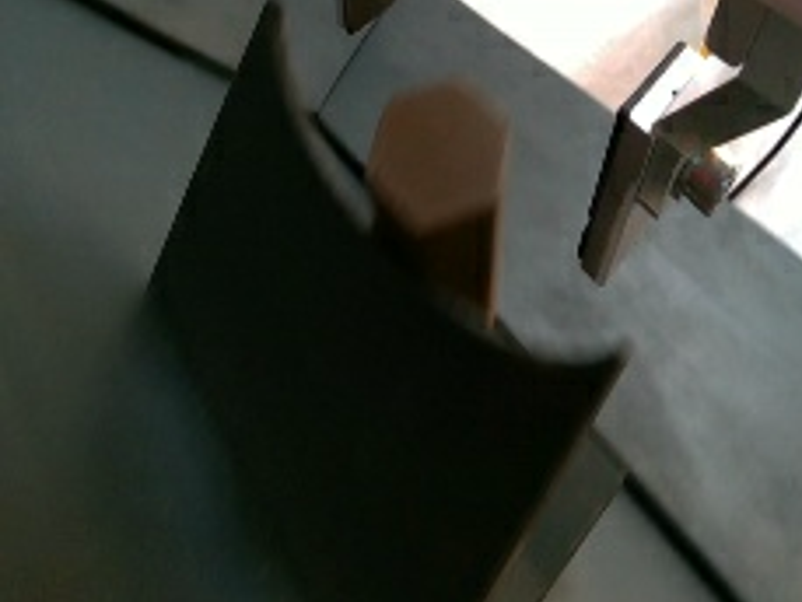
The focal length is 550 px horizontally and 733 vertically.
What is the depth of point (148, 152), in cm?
23.0
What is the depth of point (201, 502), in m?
0.120
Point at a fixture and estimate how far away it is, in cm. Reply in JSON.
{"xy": [334, 348], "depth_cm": 12.5}
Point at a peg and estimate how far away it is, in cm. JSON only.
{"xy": [450, 183], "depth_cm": 11.6}
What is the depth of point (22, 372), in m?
0.115
